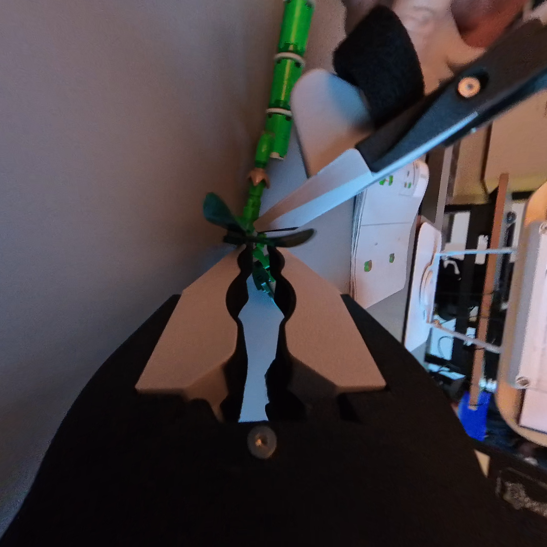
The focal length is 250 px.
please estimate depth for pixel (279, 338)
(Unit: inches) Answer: 3.1 in
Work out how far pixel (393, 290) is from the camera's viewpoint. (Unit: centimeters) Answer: 36.3 cm
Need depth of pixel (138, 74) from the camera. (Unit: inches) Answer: 4.0 in
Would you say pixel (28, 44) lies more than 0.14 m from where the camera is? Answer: no
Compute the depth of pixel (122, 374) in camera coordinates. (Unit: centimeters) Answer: 6.6 cm
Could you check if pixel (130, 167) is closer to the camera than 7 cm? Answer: no
